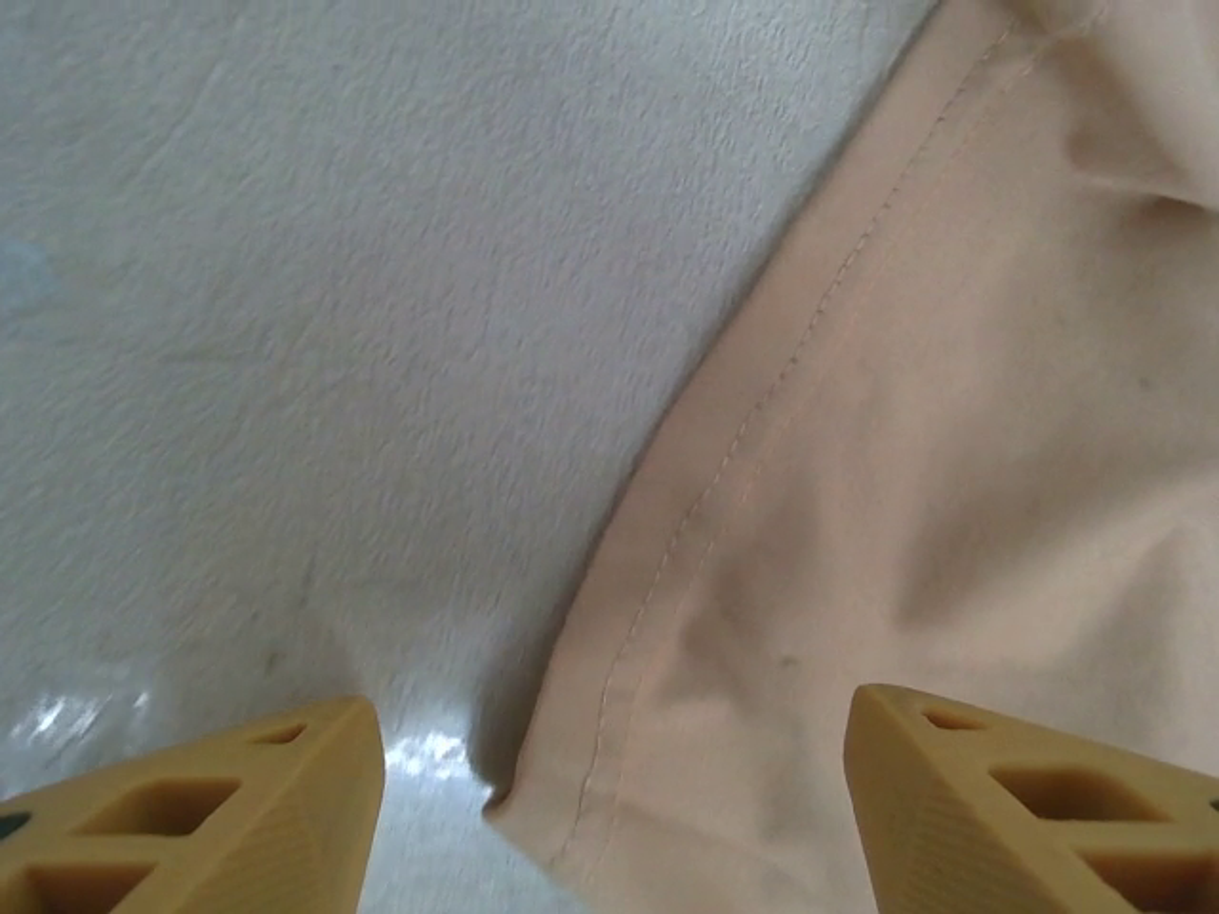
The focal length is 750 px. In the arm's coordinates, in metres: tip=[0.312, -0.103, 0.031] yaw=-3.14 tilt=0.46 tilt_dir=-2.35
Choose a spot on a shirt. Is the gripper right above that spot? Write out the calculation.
Shirt: at (917, 475)
Where the gripper would land: (576, 679)
Gap right in the image ≈ 0.058 m
Gap up in the image ≈ 0.027 m
Image right, in the arm's axes = (cos(yaw), sin(yaw)) = (cos(-3.14), sin(-3.14)) = (-1.000, -0.002)
Image up, in the arm's axes = (-sin(yaw), cos(yaw)) = (0.002, -1.000)
Move = gap right × image right + gap up × image up = 0.058 × (-1.000, -0.002) + 0.027 × (0.002, -1.000) = (-0.058, -0.027) m
Goal = tip + move = (0.312, -0.103) + (-0.058, -0.027) = (0.254, -0.130) m
Length of the move = √((-0.058)² + (-0.027)²) = 0.064 m
Lined up (within 0.02 m)? 0.064 ≥ 0.02, so no
